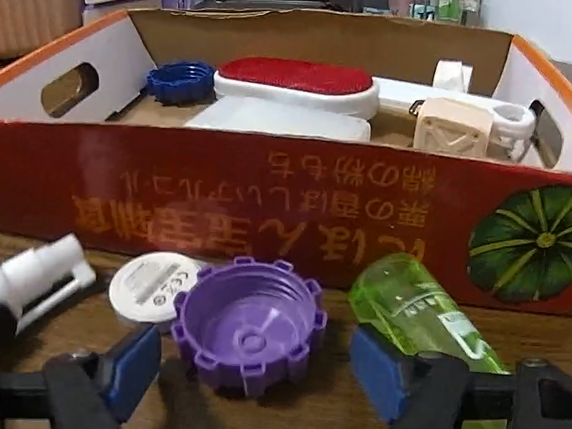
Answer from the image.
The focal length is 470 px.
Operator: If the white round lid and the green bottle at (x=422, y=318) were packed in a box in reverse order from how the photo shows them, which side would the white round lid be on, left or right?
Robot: Right.
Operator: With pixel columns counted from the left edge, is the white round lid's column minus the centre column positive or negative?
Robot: Negative.
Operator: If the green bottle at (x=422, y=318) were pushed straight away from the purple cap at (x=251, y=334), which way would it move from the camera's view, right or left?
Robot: Right.
